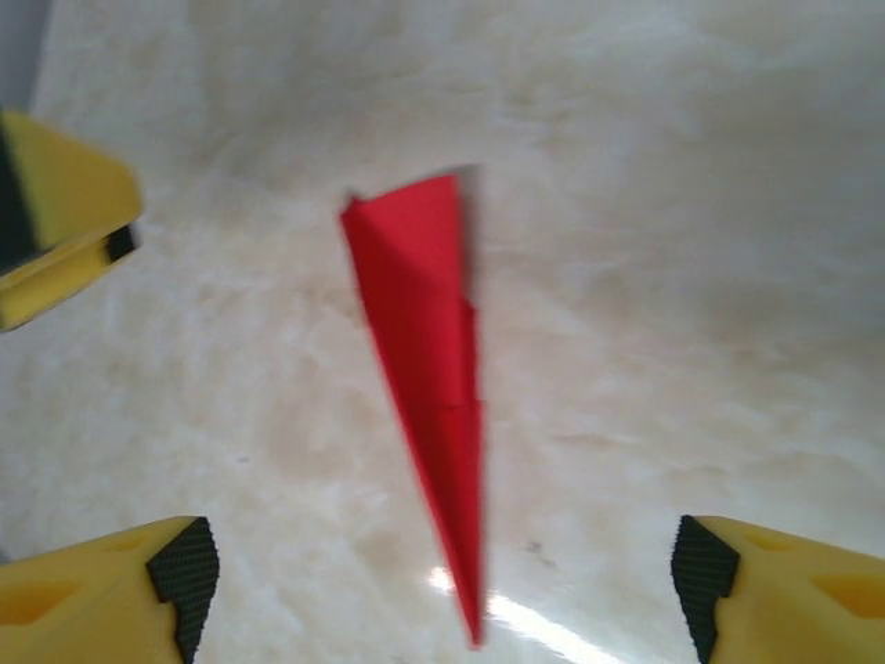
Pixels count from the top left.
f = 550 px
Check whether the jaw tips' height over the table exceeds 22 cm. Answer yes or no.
No
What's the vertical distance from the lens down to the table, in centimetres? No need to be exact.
20 cm
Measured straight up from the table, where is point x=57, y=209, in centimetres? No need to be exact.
14 cm
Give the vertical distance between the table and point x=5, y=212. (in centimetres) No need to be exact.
15 cm
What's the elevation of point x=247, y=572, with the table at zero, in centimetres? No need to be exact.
0 cm
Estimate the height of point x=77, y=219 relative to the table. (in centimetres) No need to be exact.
14 cm
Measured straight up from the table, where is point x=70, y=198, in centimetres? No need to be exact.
14 cm
